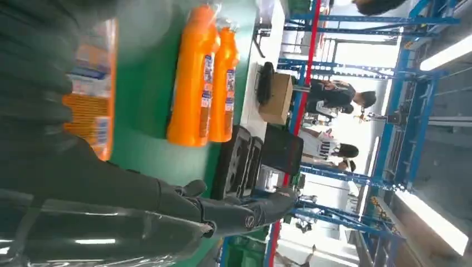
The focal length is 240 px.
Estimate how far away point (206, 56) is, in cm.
45.1
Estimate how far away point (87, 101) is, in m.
0.238
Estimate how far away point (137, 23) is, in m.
0.352
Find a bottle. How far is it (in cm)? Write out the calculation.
Pixel: (187, 129)
Edges: (176, 73), (212, 77)
Size in the image = sqrt((212 - 176)**2 + (77 - 73)**2) = 36 px
True size ~ 6.7 cm
Depth = focal length * true size / size in the image = 240 * 6.7 / 36 = 44.7 cm
